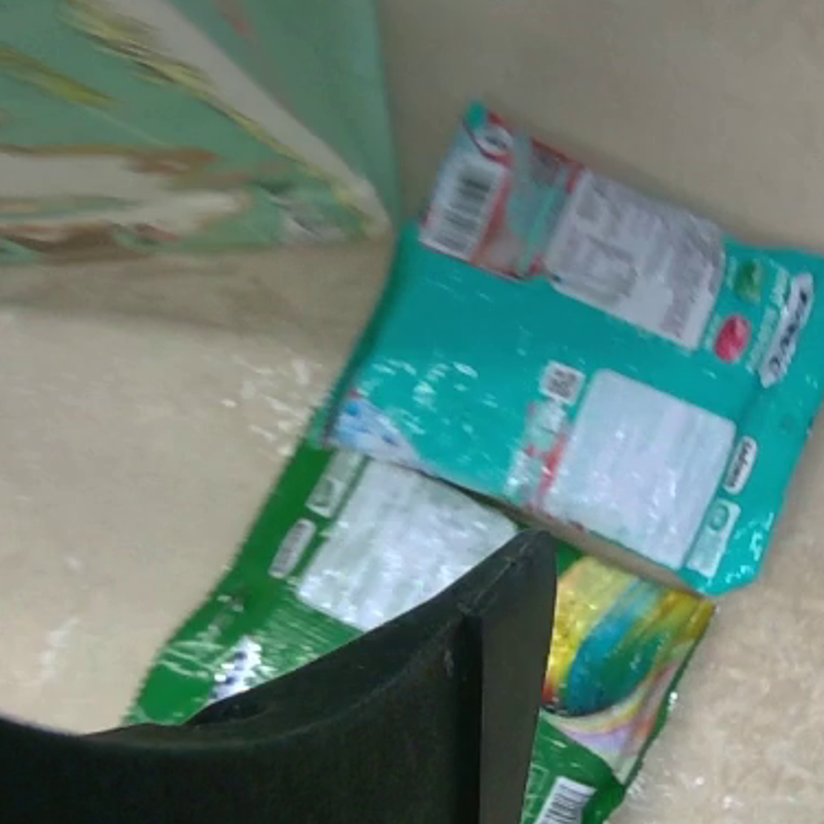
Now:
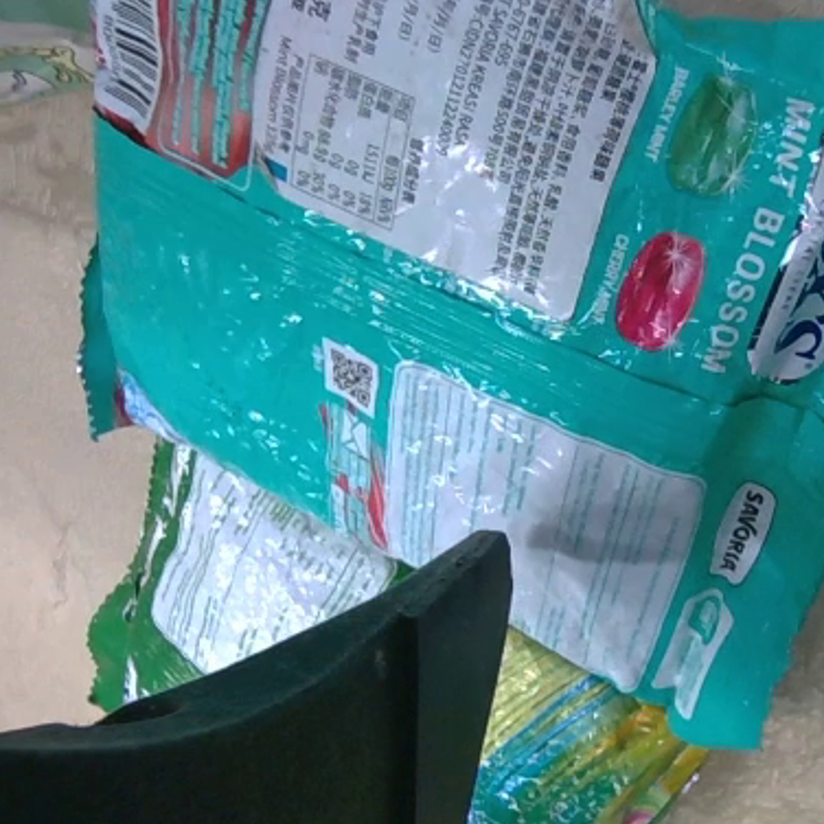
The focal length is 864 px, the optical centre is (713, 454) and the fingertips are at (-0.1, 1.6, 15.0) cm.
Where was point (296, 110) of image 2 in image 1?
[574, 255]
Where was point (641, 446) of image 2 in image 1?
[717, 407]
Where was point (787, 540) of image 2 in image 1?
[766, 459]
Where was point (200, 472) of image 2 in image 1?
[366, 478]
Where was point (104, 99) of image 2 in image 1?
[428, 242]
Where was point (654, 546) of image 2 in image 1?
[710, 466]
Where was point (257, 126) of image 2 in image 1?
[549, 259]
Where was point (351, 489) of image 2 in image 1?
[536, 454]
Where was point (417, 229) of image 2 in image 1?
[628, 307]
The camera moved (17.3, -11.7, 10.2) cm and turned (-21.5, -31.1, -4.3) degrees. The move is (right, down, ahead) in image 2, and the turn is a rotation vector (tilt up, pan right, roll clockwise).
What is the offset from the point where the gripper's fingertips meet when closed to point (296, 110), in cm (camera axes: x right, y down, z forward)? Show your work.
In image 1: (574, 255)
Lens distortion: small
Corrected for the turn = (574, 255) rotated by (21.5, 31.1, 4.3) degrees = (1124, -174)
Shift in x = 1124 - 296 = 828 px
Pixels from centre = 1124 - 713 = 411 px
Depth = (focal length * move right - pixels from centre * move ahead) / shift = (864 * 17.3 - 411 * 10.2) / 828 = (14947.2 - 4192.2) / 828 = 10755 / 828 = 13.0 cm
Right of the camera = (x - centre x) * depth / focal length = (296 - 713) * 13.0 / 864 = -6.3 cm
Down from the camera = (y - centre y) * depth / focal length = (110 - 454) * 13.0 / 864 = -5.2 cm
Offset = (right, down, depth) - fingertips = (-6.3, -5.2, 13.0) - (-0.1, 1.6, 15.0) = (-6.2, -6.8, -2.0) cm
Between the fingers? no
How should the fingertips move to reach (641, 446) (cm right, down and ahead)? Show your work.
In image 1: (717, 407)
Lens distortion: small
Corrected for the turn = (717, 407) rotated by (21.5, 31.1, 4.3) degrees = (1298, 28)
Shift in x = 1298 - 641 = 657 px
Pixels from centre = 1298 - 713 = 585 px
Depth = (focal length * move right - pixels from centre * move ahead) / shift = (864 * 17.3 - 585 * 10.2) / 657 = (14947.2 - 5967) / 657 = 8980.2 / 657 = 13.7 cm
Right of the camera = (x - centre x) * depth / focal length = (641 - 713) * 13.7 / 864 = -1.1 cm
Down from the camera = (y - centre y) * depth / focal length = (446 - 454) * 13.7 / 864 = -0.1 cm
Offset = (right, down, depth) - fingertips = (-1.1, -0.1, 13.7) - (-0.1, 1.6, 15.0) = (-1.0, -1.7, -1.3) cm
Between the fingers? no
